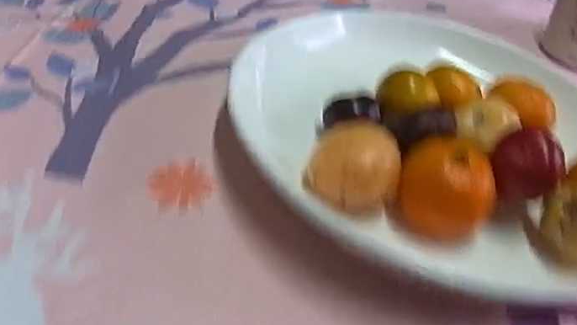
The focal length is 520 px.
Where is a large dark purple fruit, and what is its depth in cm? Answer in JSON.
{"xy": [341, 109], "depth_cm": 26.1}
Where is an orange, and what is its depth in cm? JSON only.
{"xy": [444, 201], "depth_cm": 21.5}
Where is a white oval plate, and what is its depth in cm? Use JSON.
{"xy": [314, 61], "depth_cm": 31.5}
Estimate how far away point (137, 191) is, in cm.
24.1
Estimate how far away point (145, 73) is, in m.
0.313
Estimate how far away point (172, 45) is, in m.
0.341
